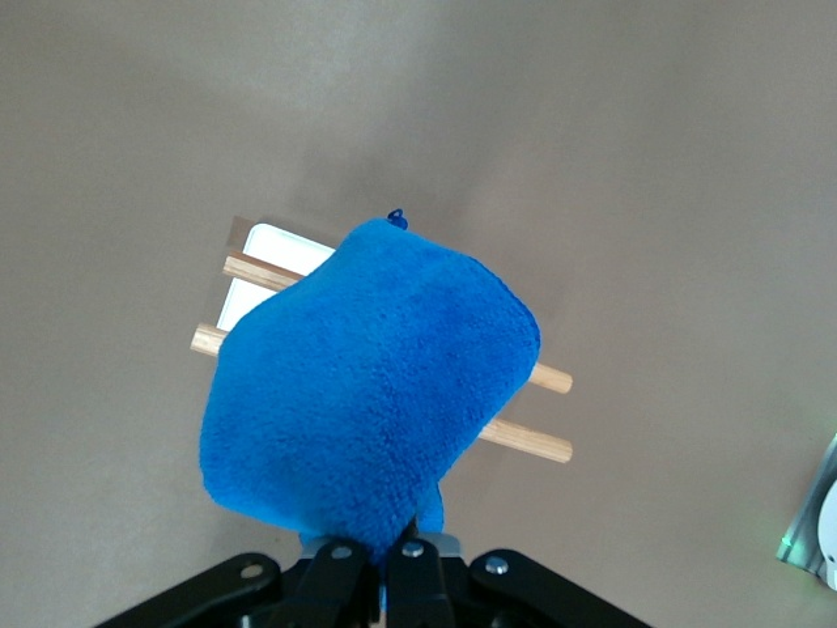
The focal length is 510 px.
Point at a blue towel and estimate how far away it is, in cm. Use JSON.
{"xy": [364, 376], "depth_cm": 15.7}
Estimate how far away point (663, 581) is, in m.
0.527
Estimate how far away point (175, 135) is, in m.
0.362
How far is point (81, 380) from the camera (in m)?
0.370
